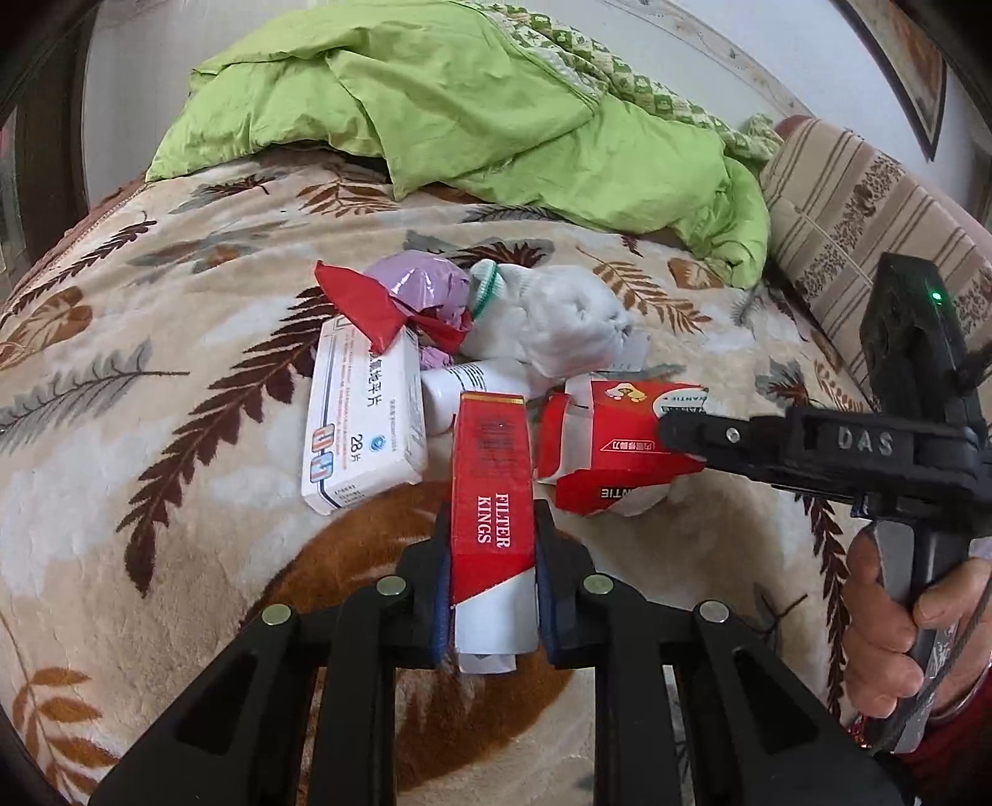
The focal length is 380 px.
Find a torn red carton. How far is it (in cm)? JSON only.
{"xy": [611, 446], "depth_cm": 16.0}
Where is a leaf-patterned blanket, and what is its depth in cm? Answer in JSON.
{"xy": [186, 384], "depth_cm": 15.5}
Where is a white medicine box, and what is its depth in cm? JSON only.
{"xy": [366, 427], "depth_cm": 13.9}
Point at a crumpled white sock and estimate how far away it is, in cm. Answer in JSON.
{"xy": [558, 319], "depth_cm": 15.2}
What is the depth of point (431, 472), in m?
0.167
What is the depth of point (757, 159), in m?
0.530
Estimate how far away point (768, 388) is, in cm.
31.3
